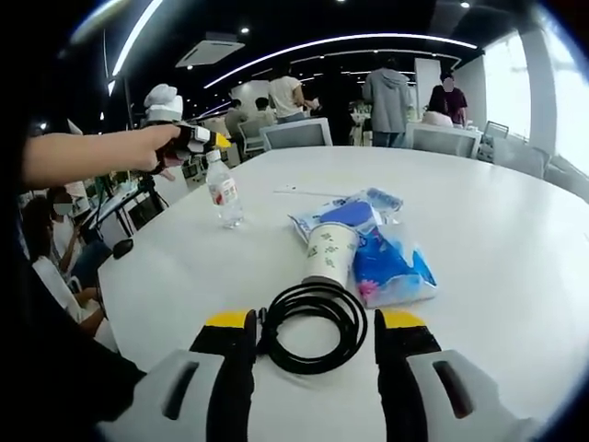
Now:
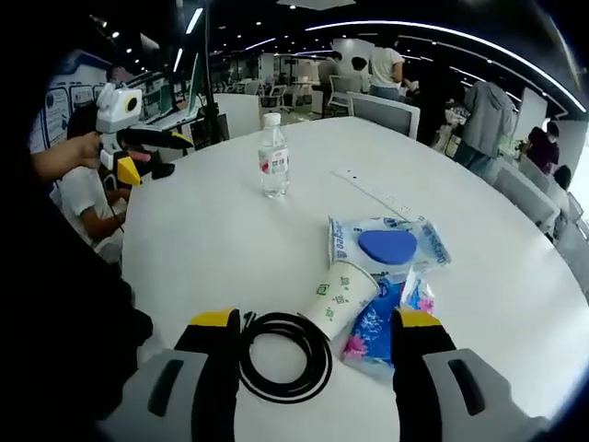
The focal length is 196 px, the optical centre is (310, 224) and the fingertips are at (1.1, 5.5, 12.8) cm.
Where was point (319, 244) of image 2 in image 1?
[289, 238]
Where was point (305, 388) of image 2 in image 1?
[347, 353]
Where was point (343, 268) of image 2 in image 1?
[320, 230]
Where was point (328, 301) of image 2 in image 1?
[322, 255]
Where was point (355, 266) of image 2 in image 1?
[329, 224]
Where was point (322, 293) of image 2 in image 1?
[314, 253]
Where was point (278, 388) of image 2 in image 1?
[319, 362]
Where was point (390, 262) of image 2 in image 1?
[356, 224]
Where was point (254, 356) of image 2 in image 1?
[284, 342]
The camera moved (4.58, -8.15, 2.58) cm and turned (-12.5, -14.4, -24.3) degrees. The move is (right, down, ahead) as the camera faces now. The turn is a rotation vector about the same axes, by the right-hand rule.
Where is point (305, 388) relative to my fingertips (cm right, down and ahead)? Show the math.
Match in image 1: (347, 353)
Lens distortion: too large to triangulate
Estimated depth: about 16.2 cm
Right of the camera: about -0.6 cm
Down from the camera: about 18.3 cm
Offset = (right, down, depth) - fingertips = (-0.6, 18.3, 16.2) - (1.1, 5.5, 12.8) = (-1.7, 12.8, 3.4) cm
Between the fingers? no
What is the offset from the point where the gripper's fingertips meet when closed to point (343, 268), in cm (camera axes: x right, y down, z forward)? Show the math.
Match in image 1: (320, 230)
Lens distortion: small
With the camera's turn undone = (320, 230) rotated by (12.5, 14.4, 24.3) degrees = (376, 202)
Shift in y = 202 - 268 = -66 px
Pixels from centre = 202 - 224 = -22 px
Depth = (focal length * move down - pixels from centre * move ahead) / shift = (196 * (-8.15) - (-22) * 2.58) / (-66) = (-1597.4 - (-56.76)) / (-66) = -1540.64 / (-66) = 23.3 cm
Right of the camera: about 4.0 cm
Down from the camera: about 5.4 cm
Offset = (right, down, depth) - fingertips = (4.0, 5.4, 23.3) - (1.1, 5.5, 12.8) = (2.9, -0.1, 10.5) cm
Between the fingers? no
